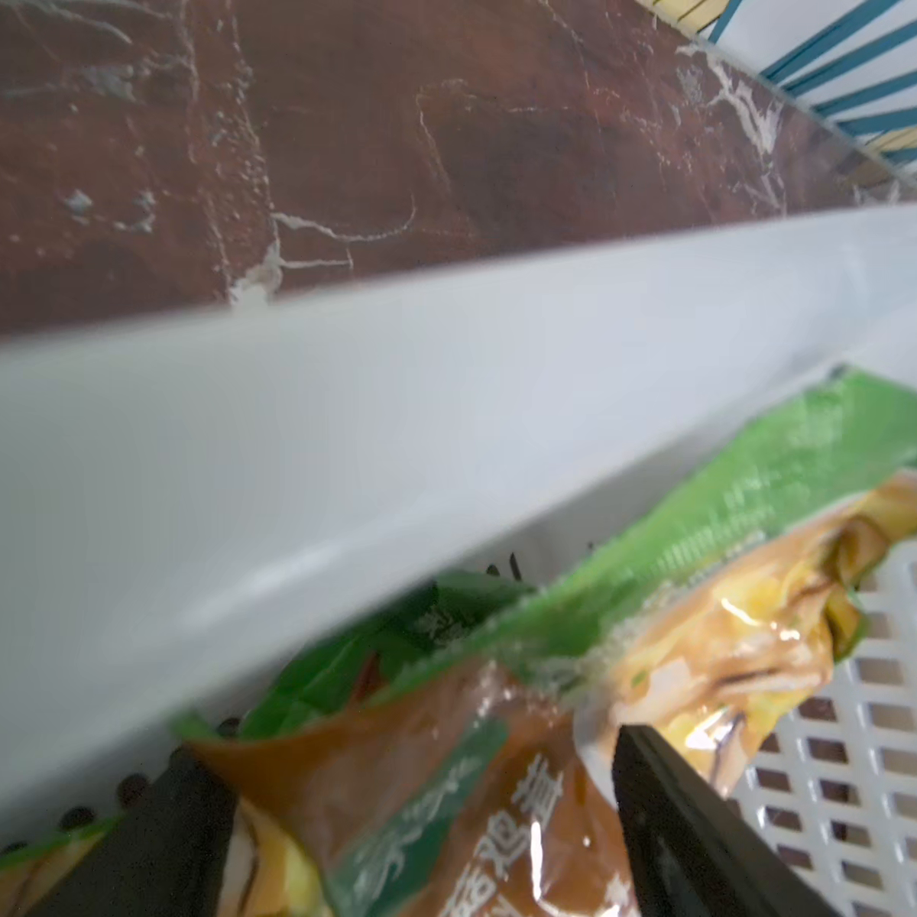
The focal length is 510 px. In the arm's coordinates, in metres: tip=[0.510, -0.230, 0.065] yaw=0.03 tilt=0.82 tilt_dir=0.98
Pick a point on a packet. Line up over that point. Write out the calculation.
Packet: pixel (444, 794)
Going straight down, the gripper lands at: (425, 747)
Gap right in the image ≈ -0.005 m (measured parallel to the ground, though from here the point appears right of the landing spot)
Gap up in the image ≈ -0.002 m
Image right, in the arm's axes = (cos(yaw), sin(yaw)) = (cos(0.03), sin(0.03)) = (1.000, 0.030)
Image up, in the arm's axes = (-sin(yaw), cos(yaw)) = (-0.030, 1.000)
Move = gap right * image right + gap up * image up = -0.005 * (1.000, 0.030) + (-0.002) * (-0.030, 1.000) = (-0.005, -0.002) m
New position = tip + move = (0.510, -0.230) + (-0.005, -0.002) = (0.505, -0.232) m
Length of the move = sqrt((-0.005)^2 + (-0.002)^2) = 0.005 m
Lined up before the move (within 0.02 m)? 0.005 < 0.02, so yes
